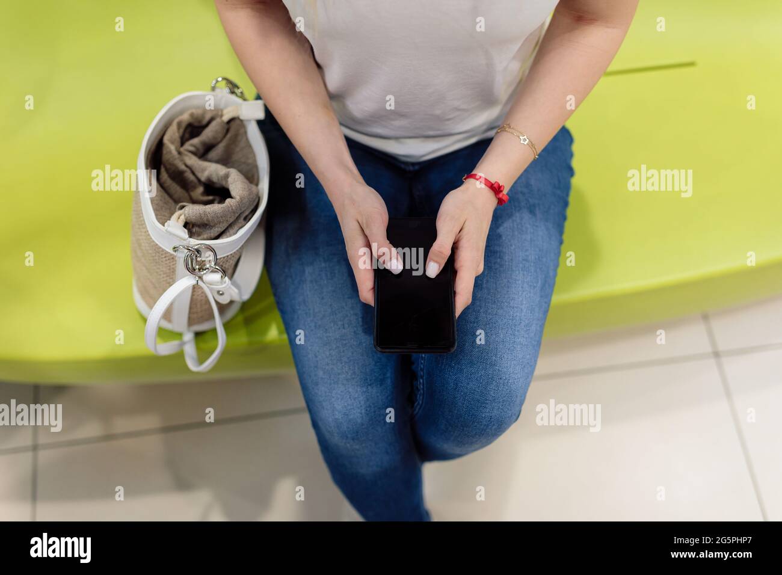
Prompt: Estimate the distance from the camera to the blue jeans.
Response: 1056 mm

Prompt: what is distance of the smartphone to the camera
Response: 938 mm

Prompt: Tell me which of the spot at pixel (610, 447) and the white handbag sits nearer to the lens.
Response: the white handbag

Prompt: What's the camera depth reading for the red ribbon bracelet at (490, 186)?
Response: 957 mm

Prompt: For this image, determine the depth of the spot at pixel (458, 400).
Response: 992 mm

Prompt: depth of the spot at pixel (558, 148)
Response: 1082 mm

